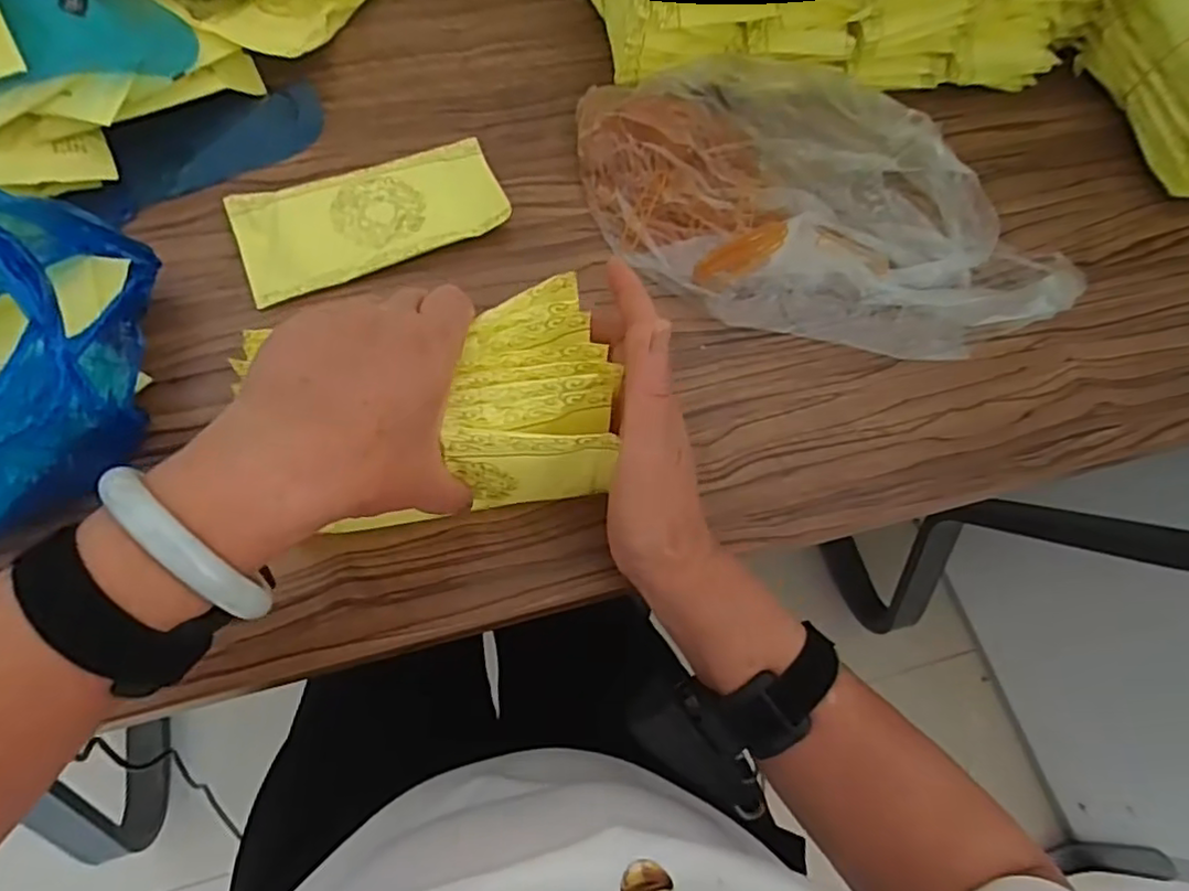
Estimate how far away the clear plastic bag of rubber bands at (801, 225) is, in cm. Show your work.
Edge pixels: (579, 172), (1082, 275)
Physical size ≈ 34.7 cm
Size in pixels = √((1082 - 579)² + (275 - 172)²) = 513 px
Focal length ≈ 680 px
Depth = focal length × physical size / size in pixels = 680 × 34.7 / 513 = 46.0 cm
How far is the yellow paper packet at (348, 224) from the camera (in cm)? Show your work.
Edge pixels: (239, 255), (493, 174)
Physical size ≈ 17.9 cm
Size in pixels = √((493 - 239)² + (255 - 174)²) = 267 px
Depth = focal length × physical size / size in pixels = 680 × 17.9 / 267 = 45.6 cm
